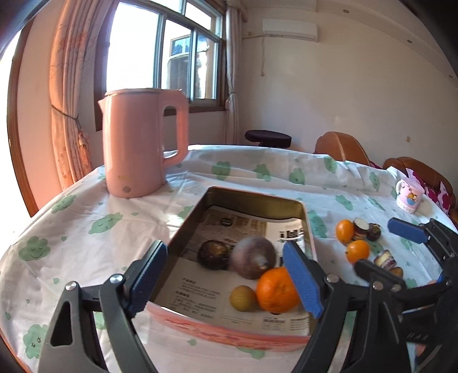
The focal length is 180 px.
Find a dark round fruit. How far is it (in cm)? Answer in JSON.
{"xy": [213, 253], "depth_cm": 18.4}
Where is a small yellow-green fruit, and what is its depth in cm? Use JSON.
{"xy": [242, 297], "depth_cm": 13.8}
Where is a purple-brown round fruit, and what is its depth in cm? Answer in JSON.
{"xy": [251, 260], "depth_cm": 15.7}
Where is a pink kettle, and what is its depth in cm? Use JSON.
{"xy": [137, 143], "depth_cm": 29.0}
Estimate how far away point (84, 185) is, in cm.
29.7
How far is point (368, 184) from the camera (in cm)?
38.7
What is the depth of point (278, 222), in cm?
26.5
